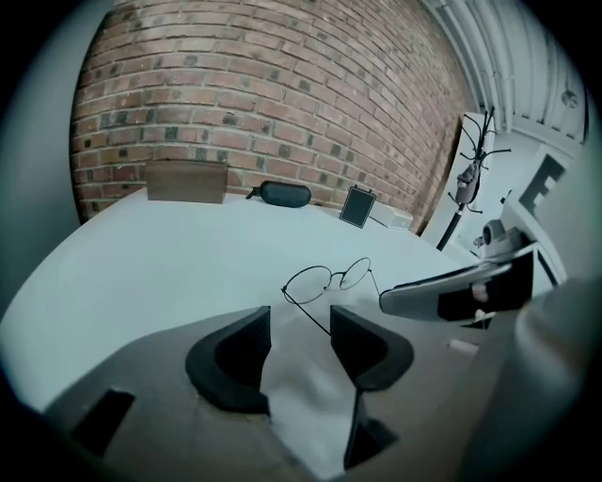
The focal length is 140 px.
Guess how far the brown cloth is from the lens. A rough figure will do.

No brown cloth in view, so I can't say.

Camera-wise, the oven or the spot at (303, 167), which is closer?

This photo doesn't show any oven.

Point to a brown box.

(186, 181)

